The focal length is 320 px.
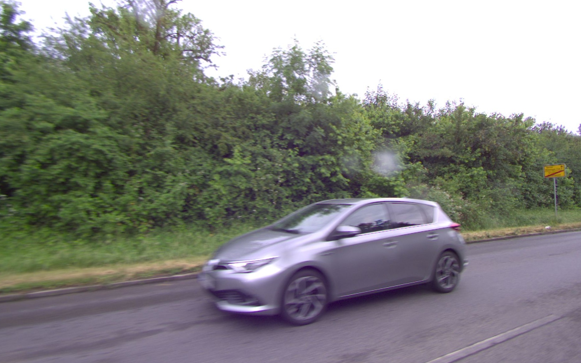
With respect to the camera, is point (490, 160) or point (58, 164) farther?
point (490, 160)

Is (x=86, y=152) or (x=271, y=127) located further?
(x=271, y=127)

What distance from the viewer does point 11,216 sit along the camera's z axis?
25.5ft

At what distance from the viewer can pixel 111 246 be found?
25.1 feet

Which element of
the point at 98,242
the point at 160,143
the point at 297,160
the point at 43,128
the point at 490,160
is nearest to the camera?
the point at 98,242

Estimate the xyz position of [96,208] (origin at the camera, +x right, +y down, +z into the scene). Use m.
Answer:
(-5.06, 0.69, 8.43)

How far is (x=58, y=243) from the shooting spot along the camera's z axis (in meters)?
7.73

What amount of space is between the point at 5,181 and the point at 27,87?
2549mm

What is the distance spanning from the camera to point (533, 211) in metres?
18.7

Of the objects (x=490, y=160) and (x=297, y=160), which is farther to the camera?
(x=490, y=160)

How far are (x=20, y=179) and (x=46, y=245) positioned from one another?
180 cm

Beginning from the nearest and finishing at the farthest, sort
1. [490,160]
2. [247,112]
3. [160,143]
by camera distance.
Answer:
[160,143] → [247,112] → [490,160]

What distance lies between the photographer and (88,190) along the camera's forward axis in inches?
337

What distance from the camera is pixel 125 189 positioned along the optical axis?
9092 mm

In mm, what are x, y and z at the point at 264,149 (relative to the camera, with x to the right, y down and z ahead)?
(-989, -1185, 12310)

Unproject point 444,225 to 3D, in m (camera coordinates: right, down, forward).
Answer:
(2.42, 0.67, 5.06)

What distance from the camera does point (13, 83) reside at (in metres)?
9.09

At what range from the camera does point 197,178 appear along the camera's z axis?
1059cm

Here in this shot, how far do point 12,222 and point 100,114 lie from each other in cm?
332

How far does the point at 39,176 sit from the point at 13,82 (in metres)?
3.22

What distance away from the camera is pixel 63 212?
7.85 meters

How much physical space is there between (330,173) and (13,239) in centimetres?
980

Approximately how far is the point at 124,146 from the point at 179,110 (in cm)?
231
